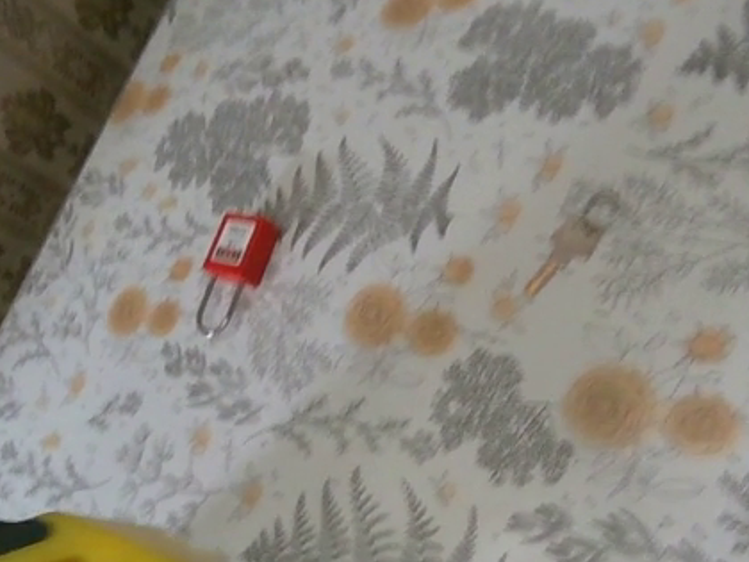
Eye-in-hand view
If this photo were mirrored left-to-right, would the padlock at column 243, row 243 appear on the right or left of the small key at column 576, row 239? right
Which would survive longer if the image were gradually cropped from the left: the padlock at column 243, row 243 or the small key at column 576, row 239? the small key
